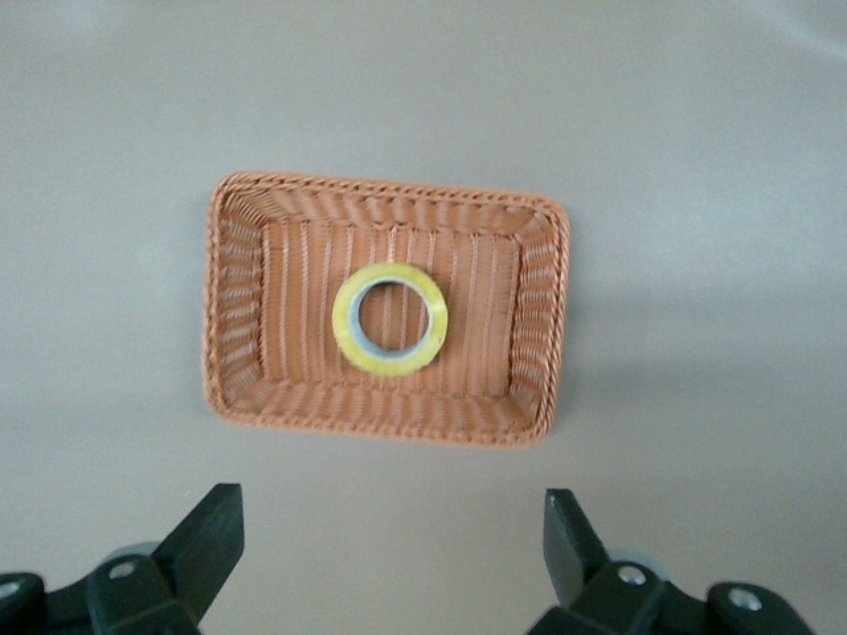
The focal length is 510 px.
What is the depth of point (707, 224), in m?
0.541
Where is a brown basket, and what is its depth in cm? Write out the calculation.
Pixel: (289, 234)
Edges: (205, 294), (562, 324)
Apparent size = √((562 - 205)² + (324 - 294)²) = 358 px
Actual size ≈ 34.5 cm
Depth = focal length × actual size / apparent size = 510 × 34.5 / 358 = 49.1 cm
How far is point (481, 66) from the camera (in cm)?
52.9
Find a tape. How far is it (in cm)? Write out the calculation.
Pixel: (372, 357)
Edges: (332, 319), (447, 319)
Apparent size = 447 - 332 = 115 px
Actual size ≈ 11.5 cm
Depth = focal length × actual size / apparent size = 510 × 11.5 / 115 = 51.0 cm
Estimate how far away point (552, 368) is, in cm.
49.5
